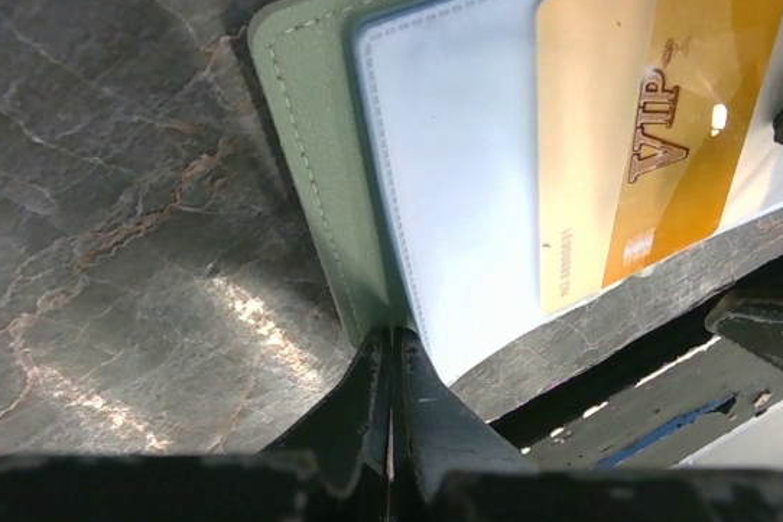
<question>Test item: indicate whether the orange credit card at column 656, row 33 is located left or right of the gripper. Use a full sentence.</question>
<answer>Aligning the TCP with the orange credit card at column 656, row 33 requires a shift to the right.</answer>
<question>How much does the wrist need to advance for the fingertips to be even with the orange credit card at column 656, row 33, in centimeters? Use a full sentence.</question>
<answer>The orange credit card at column 656, row 33 lies ahead of the gripper tips, along the gripper axis, by 2.3 cm.</answer>
